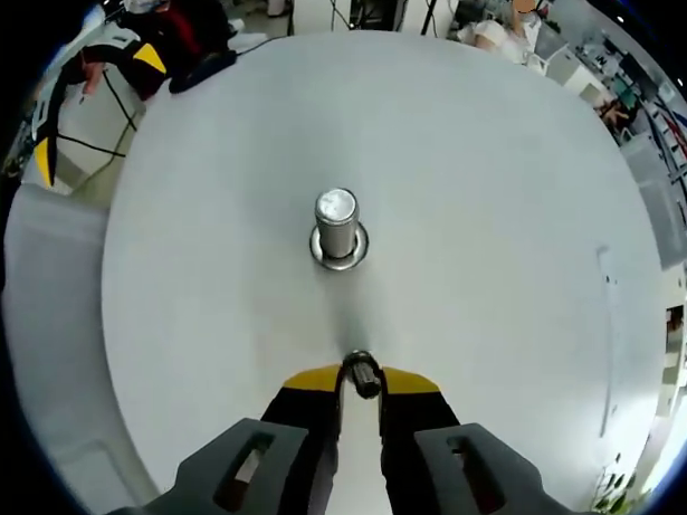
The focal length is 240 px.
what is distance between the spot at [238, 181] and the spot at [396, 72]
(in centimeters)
23.1 centimeters

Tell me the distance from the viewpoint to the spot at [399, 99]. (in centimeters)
20.6 centimeters

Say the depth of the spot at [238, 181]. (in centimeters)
17.5 centimeters

